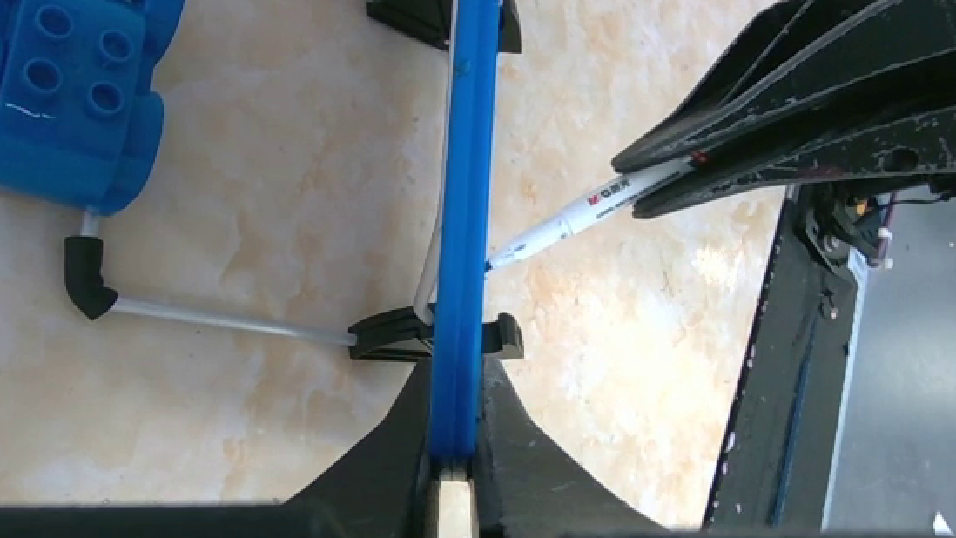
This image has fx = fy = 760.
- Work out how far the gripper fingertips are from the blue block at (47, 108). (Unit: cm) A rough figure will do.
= 14
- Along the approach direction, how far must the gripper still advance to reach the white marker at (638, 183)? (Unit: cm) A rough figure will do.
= 10
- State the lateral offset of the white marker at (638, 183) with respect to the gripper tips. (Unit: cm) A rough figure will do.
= 6 to the right
